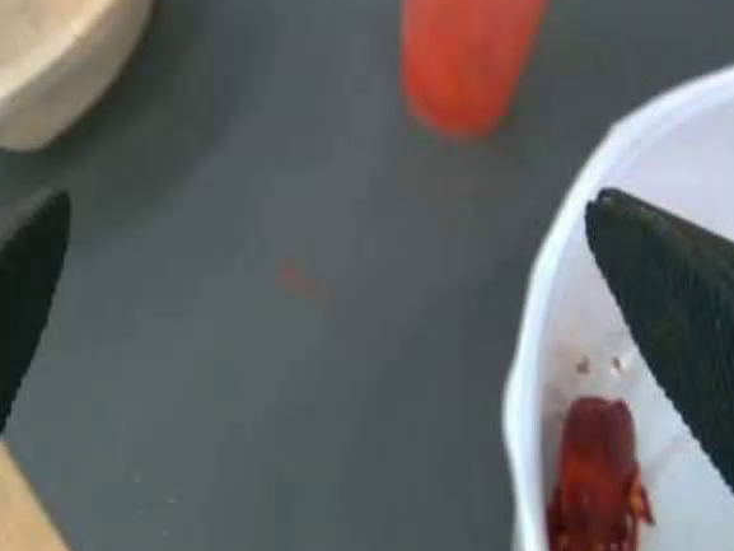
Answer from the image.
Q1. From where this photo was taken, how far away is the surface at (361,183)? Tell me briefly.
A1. Approximately 297 mm.

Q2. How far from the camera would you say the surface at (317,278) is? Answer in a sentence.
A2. The surface at (317,278) sits about 278 mm away.

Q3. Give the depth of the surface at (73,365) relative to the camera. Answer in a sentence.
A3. I'd estimate 256 mm.

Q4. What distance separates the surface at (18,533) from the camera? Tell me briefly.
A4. About 232 mm.

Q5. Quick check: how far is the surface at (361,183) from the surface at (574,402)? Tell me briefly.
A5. Approximately 116 mm.

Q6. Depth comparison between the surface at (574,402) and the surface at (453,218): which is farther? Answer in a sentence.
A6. I'd go with the surface at (453,218).

